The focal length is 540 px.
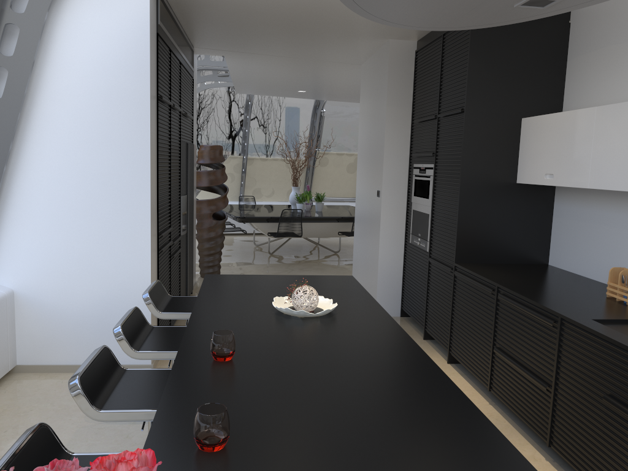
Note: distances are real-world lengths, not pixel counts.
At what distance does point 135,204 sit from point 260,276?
1.12 meters

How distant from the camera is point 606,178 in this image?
3.31 metres

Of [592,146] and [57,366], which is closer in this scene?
[592,146]

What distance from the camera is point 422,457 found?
143cm

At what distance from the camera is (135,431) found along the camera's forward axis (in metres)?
3.24

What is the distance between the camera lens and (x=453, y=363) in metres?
4.54

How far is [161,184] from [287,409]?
3.08m

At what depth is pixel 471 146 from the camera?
432 cm

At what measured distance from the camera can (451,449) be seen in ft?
4.85

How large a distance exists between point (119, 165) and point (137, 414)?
2.47 metres

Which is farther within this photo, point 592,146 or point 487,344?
point 487,344

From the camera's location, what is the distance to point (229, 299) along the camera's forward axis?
3.00 meters

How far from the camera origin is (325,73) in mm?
7702

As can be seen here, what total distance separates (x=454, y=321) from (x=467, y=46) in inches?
86.2

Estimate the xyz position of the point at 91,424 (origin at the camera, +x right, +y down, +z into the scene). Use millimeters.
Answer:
(-1356, 1147, 3307)

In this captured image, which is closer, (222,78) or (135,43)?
(135,43)

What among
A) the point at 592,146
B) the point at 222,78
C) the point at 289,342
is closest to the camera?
the point at 289,342

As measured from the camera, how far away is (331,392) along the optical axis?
1823 millimetres

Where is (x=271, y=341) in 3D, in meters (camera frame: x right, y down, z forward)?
(-0.18, 0.45, 2.32)

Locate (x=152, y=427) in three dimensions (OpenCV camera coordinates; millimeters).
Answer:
(-458, 544, 1543)

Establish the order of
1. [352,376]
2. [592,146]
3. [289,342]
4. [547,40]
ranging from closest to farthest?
[352,376], [289,342], [592,146], [547,40]

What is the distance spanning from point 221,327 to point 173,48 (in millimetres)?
3234

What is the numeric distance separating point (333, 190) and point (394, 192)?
24.3 ft
